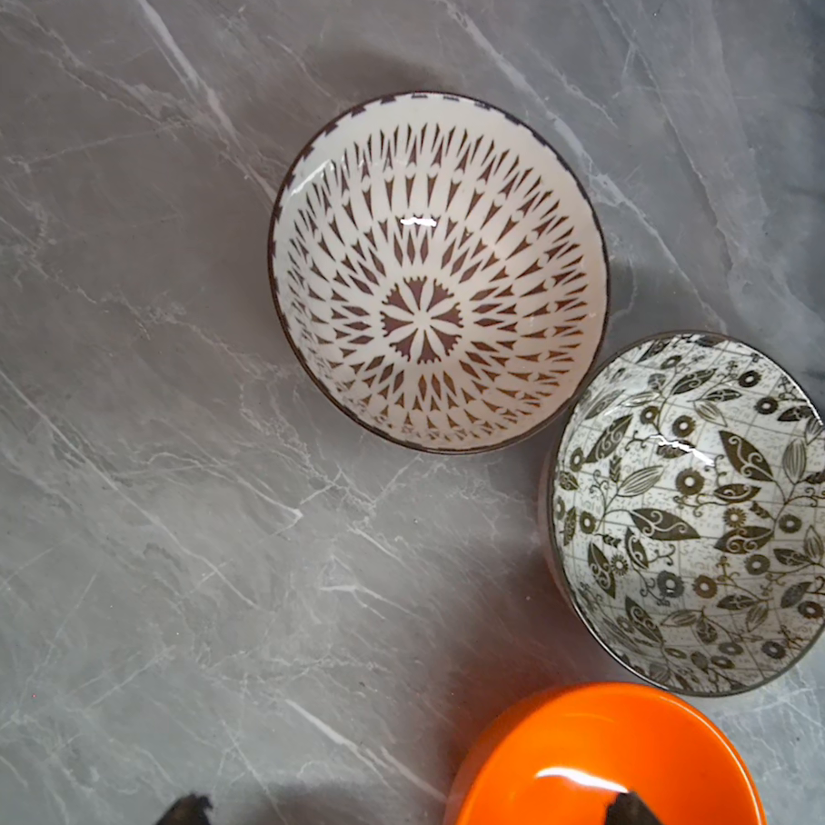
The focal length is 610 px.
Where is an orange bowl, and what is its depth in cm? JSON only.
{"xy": [591, 740], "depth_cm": 21.6}
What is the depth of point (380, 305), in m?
0.237
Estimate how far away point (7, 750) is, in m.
0.210
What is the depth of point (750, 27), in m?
0.303
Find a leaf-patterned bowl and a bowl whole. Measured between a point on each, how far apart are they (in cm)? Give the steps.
Leaf-patterned bowl: at (694, 476), depth: about 25.6 cm
Bowl whole: at (433, 237), depth: about 23.9 cm
Offset across the image: about 14.1 cm
Depth offset = 25.6 - 23.9 = 1.7 cm
Distance = sqrt(offset across the image^2 + depth offset^2) = sqrt(14.1^2 + 1.7^2) = 14.2 cm
